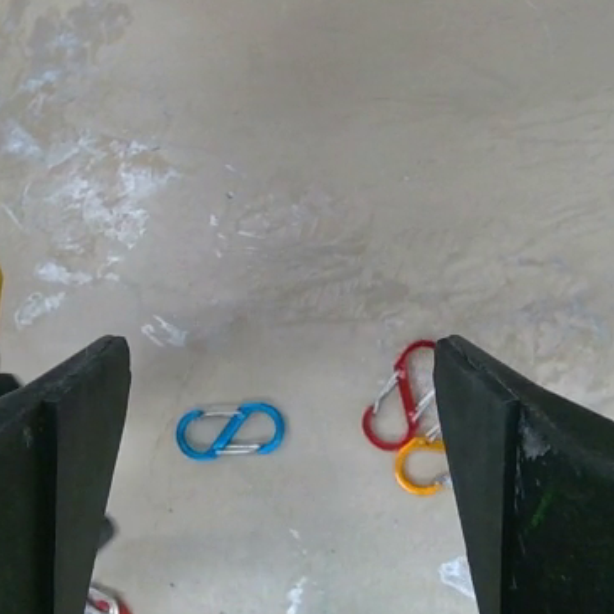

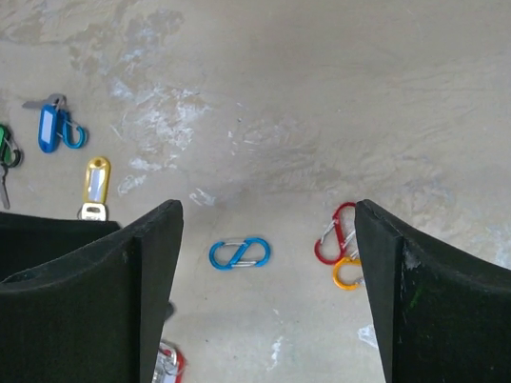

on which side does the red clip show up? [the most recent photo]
right
